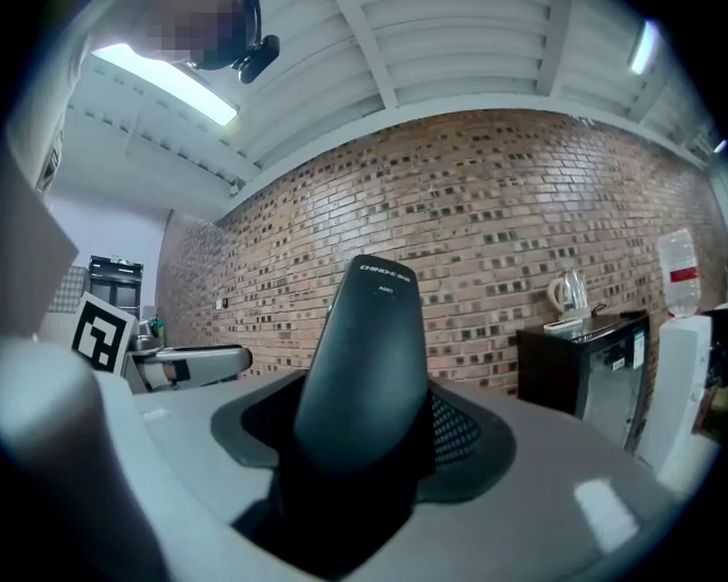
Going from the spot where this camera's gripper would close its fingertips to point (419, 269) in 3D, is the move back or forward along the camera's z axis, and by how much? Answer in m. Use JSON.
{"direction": "forward", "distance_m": 0.799}

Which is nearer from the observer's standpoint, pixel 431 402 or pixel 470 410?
pixel 470 410

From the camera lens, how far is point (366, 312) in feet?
0.310

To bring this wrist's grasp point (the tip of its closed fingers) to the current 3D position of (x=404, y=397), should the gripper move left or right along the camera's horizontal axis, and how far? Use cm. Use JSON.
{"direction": "right", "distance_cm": 2.7}

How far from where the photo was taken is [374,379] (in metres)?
0.077

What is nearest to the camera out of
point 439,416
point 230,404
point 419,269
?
point 230,404

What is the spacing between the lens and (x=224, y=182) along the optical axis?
6.266ft

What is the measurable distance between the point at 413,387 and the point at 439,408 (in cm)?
1.7

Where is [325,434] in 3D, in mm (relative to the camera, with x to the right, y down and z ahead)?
(-17, 67, 60)

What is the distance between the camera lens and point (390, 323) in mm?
94

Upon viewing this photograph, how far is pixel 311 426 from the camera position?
62mm

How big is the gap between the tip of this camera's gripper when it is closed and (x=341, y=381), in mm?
33

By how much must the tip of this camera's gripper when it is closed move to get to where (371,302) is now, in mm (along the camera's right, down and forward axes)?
(11, -42, -9)

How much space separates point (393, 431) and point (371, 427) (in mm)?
11

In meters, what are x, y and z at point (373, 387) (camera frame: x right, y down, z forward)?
(0.004, 0.050, 0.075)

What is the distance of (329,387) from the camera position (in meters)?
0.072

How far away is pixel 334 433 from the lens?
0.061m

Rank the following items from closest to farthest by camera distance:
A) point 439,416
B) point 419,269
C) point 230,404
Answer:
point 230,404
point 439,416
point 419,269

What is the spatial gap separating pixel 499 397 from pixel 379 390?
0.056m

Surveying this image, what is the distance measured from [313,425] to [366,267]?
0.089m

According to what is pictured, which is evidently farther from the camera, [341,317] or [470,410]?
[341,317]

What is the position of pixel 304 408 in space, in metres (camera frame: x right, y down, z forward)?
(-0.028, 0.057, 0.066)

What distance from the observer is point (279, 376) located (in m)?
0.078

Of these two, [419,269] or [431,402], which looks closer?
[431,402]

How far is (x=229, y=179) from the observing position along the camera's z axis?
1943 mm

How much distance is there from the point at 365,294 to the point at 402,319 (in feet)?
0.083
